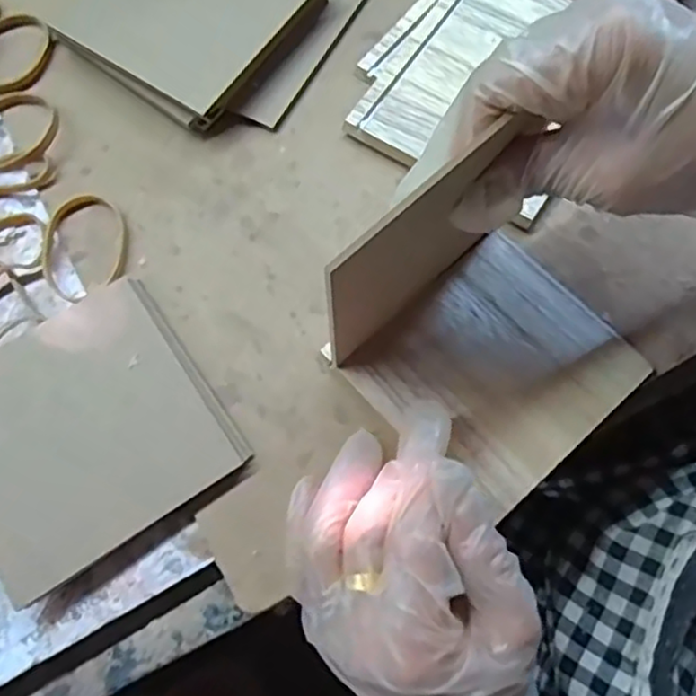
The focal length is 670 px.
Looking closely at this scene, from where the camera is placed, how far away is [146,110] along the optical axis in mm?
359

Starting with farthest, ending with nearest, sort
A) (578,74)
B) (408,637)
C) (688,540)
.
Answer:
(688,540) > (408,637) > (578,74)

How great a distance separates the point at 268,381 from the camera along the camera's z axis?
0.309 meters

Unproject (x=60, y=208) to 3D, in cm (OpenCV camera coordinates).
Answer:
(-14.3, -6.9, 33.9)

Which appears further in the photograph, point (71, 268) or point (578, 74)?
point (71, 268)

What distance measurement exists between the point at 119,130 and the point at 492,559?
0.279m

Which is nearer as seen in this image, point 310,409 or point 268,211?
point 310,409

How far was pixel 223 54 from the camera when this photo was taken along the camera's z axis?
1.125ft

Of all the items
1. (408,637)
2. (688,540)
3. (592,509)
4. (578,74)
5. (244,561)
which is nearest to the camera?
(578,74)

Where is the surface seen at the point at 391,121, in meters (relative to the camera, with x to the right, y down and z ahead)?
(0.022, -0.115, 0.345)

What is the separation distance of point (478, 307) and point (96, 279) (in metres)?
0.184

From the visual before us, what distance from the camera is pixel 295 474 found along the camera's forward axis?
292mm

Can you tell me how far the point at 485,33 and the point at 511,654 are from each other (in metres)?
0.302

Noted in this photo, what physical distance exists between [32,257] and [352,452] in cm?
18.9

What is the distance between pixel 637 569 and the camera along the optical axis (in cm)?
33.0

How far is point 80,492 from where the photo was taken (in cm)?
29.1

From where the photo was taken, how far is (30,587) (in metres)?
0.274

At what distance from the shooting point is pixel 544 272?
0.319 metres

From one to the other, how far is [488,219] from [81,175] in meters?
0.213

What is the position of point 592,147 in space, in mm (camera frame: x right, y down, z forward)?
(80, -65, 221)

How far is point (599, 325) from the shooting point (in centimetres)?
30.9

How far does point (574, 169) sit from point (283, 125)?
17.8 centimetres

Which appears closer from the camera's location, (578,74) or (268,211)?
(578,74)
